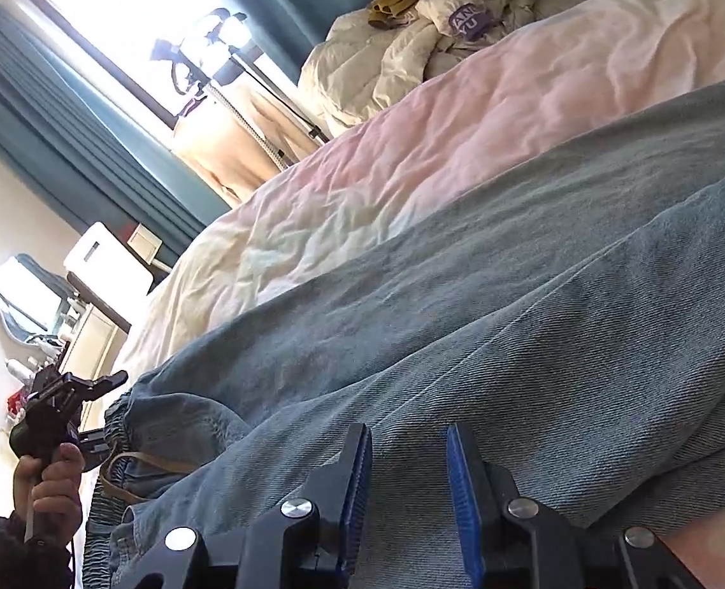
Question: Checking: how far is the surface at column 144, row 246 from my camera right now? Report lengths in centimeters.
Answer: around 160.7 centimeters

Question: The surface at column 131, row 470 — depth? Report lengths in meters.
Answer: around 0.291 meters

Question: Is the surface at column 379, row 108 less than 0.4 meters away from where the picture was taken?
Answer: no

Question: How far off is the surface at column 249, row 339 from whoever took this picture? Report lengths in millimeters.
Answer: around 336 millimeters

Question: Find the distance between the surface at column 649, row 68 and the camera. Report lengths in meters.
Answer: around 0.234 meters

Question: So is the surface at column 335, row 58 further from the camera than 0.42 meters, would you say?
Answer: yes

